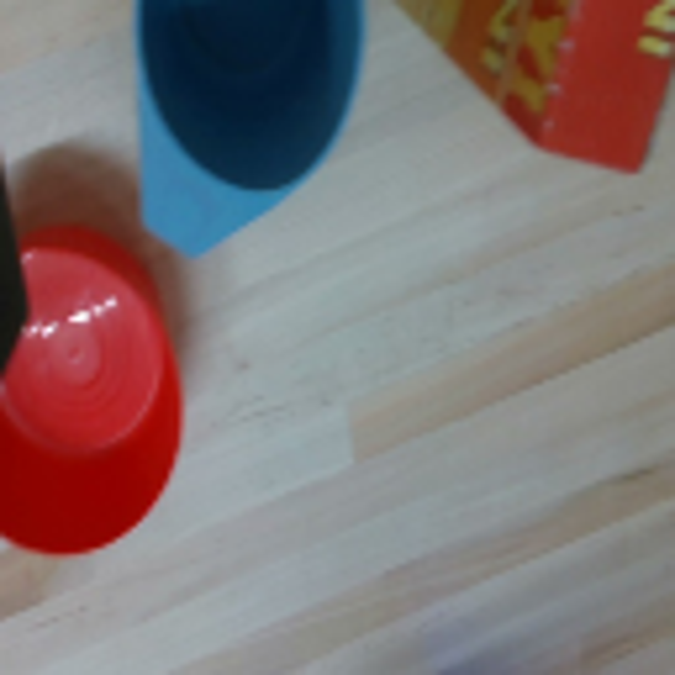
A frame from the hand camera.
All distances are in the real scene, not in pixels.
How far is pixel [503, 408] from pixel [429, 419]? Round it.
5 centimeters
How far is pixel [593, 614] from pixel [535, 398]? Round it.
16 centimeters
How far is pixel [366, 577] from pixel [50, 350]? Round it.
23 centimeters
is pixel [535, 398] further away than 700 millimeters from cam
No
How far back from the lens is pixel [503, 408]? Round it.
42 centimeters
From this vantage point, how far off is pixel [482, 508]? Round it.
44 centimeters
